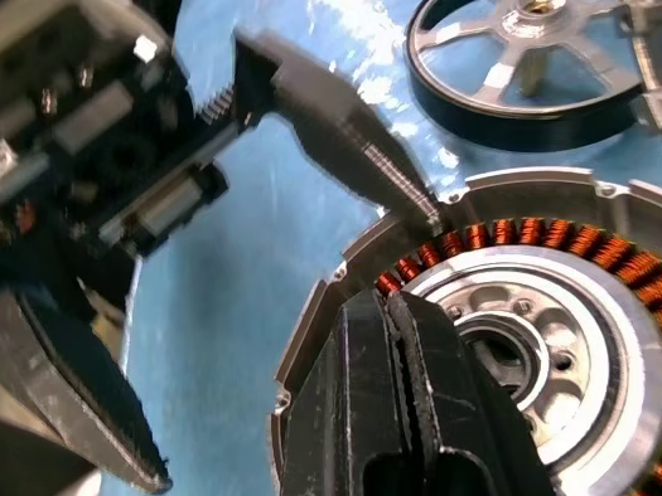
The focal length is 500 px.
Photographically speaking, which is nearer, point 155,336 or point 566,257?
point 566,257

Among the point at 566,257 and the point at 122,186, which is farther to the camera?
the point at 122,186

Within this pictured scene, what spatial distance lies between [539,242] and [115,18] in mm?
114

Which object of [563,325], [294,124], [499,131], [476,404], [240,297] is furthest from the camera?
[240,297]

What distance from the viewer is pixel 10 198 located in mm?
113

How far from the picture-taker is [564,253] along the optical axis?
0.346 ft

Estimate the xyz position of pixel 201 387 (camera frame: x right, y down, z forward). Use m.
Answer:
(-0.050, 0.054, 0.192)

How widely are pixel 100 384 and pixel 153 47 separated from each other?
8.0 cm

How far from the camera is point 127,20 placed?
4.86 inches

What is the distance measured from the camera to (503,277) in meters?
0.11

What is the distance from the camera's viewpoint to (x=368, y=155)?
0.362 feet

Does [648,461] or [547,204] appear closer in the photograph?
[648,461]

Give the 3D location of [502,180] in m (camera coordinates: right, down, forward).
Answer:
(0.040, -0.016, 0.117)

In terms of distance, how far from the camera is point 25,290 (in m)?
0.11

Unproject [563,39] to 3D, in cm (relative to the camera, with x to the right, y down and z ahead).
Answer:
(7.2, -6.4, 15.5)

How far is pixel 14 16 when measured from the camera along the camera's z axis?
114mm

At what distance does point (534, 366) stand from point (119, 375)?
86 millimetres

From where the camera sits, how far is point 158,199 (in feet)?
0.46

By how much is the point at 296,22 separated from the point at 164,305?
209 mm

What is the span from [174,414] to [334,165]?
0.403 ft

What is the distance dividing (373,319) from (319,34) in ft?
0.88

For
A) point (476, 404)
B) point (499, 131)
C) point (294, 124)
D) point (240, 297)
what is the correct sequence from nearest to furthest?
point (476, 404) < point (294, 124) < point (499, 131) < point (240, 297)

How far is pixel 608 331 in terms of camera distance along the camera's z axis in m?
0.09
